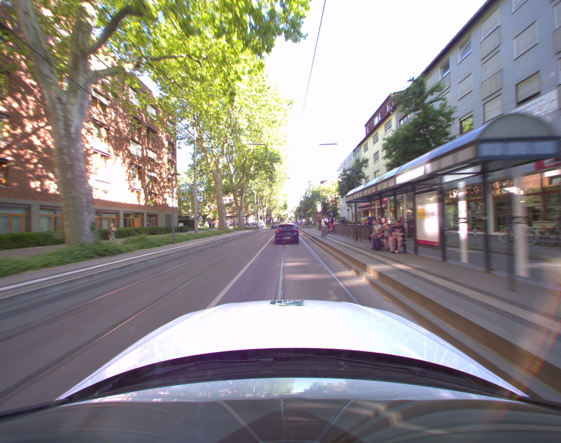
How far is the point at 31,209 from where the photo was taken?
15785mm

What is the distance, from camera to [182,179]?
225 ft

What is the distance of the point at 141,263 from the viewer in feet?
23.5

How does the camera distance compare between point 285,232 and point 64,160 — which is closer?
point 64,160

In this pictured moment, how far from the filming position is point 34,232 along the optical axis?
14.6 meters

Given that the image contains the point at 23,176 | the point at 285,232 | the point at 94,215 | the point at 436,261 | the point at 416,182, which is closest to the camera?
the point at 436,261

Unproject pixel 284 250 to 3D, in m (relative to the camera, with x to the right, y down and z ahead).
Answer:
(0.01, 1.65, 11.70)

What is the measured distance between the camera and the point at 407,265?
17.6ft

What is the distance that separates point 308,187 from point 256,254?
55823 mm

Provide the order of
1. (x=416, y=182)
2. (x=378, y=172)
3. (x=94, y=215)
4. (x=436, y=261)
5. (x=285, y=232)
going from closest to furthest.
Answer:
(x=436, y=261), (x=416, y=182), (x=94, y=215), (x=285, y=232), (x=378, y=172)

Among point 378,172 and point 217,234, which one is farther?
point 378,172

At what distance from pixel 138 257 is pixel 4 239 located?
12.5 m

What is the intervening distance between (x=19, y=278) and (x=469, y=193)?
85.1 feet

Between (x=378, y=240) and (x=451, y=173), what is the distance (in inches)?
123

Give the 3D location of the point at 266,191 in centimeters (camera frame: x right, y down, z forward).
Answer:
(-522, -850, 6190)

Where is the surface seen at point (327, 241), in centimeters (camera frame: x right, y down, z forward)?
(246, 121, 1204)

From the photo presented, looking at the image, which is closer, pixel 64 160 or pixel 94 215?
pixel 64 160

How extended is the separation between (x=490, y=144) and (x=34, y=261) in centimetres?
1176

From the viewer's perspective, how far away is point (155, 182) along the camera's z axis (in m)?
31.1

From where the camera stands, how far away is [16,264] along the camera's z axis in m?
5.79

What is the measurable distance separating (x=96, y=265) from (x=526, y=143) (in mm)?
10893

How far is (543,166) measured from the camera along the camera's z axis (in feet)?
33.0

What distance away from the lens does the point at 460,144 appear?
3.80m
